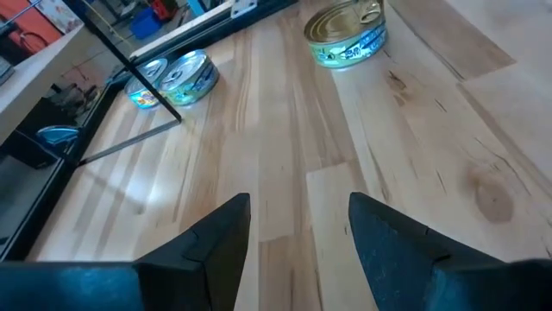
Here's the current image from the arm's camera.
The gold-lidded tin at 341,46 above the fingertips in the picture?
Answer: Yes.
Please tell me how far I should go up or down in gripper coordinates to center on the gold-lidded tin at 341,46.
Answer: The gripper should go 6.5 cm up.
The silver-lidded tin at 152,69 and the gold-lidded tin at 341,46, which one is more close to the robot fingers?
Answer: That's the gold-lidded tin.
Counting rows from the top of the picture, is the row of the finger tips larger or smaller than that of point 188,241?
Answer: The row number is smaller for the finger tips.
